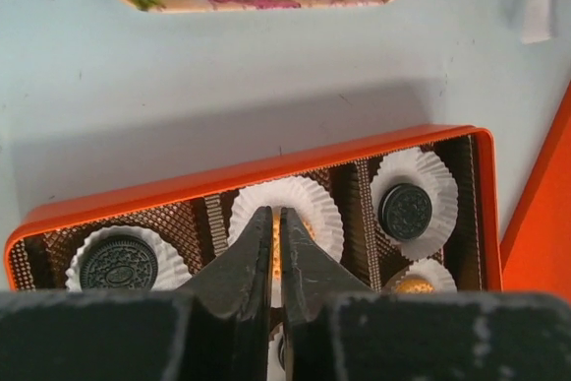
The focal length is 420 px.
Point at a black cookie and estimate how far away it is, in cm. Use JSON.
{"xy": [120, 258], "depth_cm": 25.9}
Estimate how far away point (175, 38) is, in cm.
27.5
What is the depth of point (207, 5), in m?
0.270
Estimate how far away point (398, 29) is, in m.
0.339
